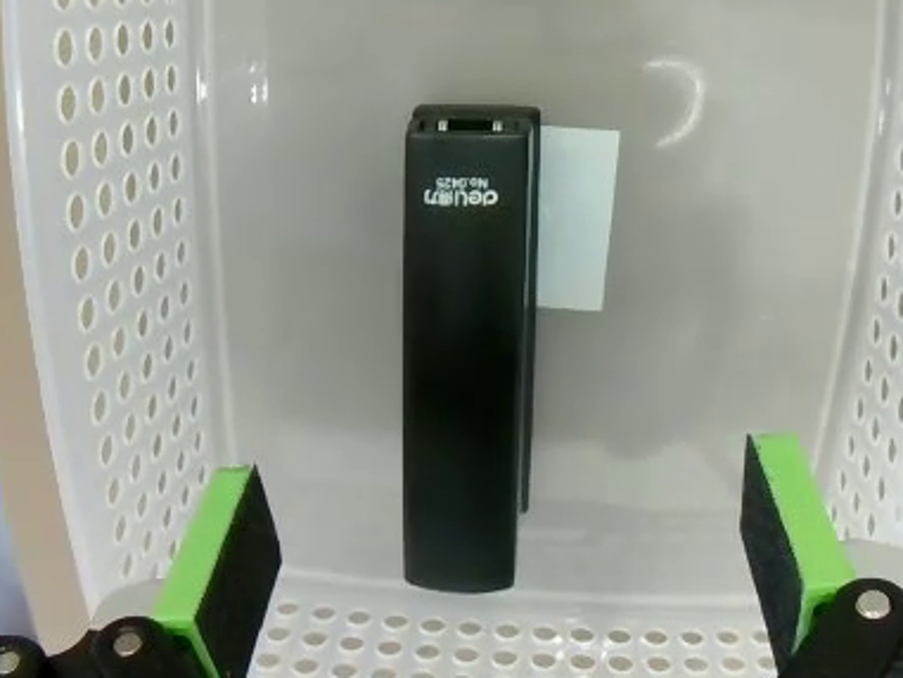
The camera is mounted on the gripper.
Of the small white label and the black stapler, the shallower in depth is the black stapler.
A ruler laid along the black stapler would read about 12 cm.
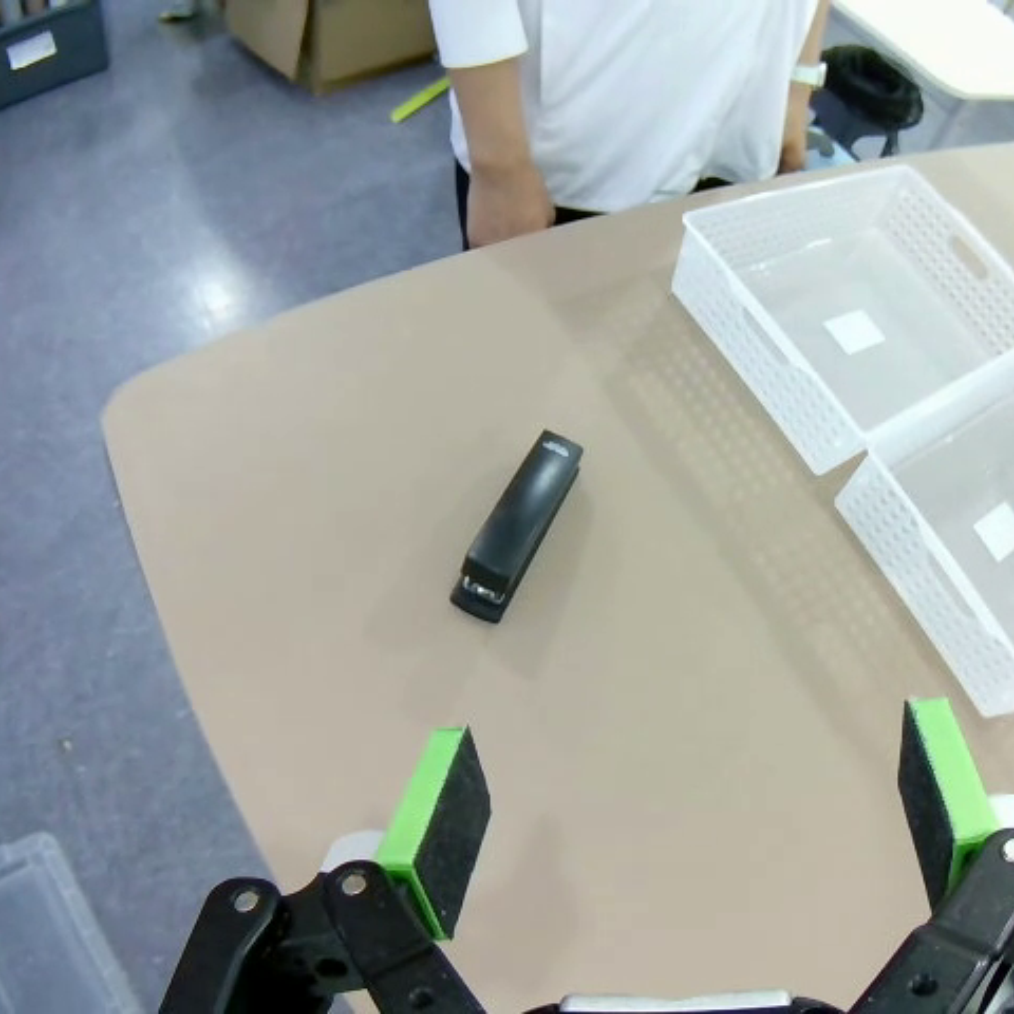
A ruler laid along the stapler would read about 12 cm.
